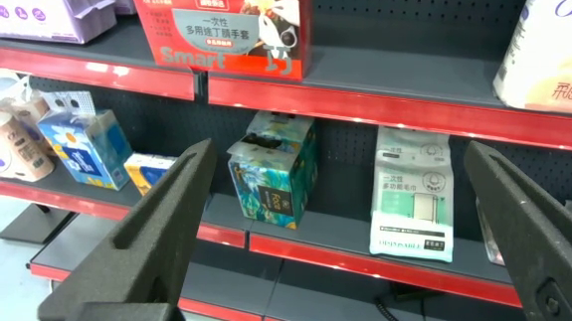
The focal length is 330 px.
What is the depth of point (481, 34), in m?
0.566
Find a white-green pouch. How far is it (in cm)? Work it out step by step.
Location: (412, 205)
Edges: (374, 192), (452, 197)
Apparent span = √((452 - 374)² + (197 - 192)²) = 78 px
True span ≈ 16.4 cm
Depth = focal length · true span / apparent span = 330 · 16.4 / 78 = 69.4 cm
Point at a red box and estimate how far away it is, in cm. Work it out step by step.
Location: (226, 26)
Edges: (144, 30), (309, 30)
Apparent span = 309 - 144 = 165 px
True span ≈ 23.1 cm
Depth = focal length · true span / apparent span = 330 · 23.1 / 165 = 46.2 cm
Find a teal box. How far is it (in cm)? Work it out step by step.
Location: (85, 136)
Edges: (71, 113), (120, 187)
Apparent span = √((120 - 71)² + (187 - 113)²) = 89 px
True span ≈ 18.8 cm
Depth = focal length · true span / apparent span = 330 · 18.8 / 89 = 69.7 cm
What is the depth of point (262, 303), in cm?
91.3
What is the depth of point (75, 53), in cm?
50.3
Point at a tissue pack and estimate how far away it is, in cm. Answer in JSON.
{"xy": [567, 74], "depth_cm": 37.0}
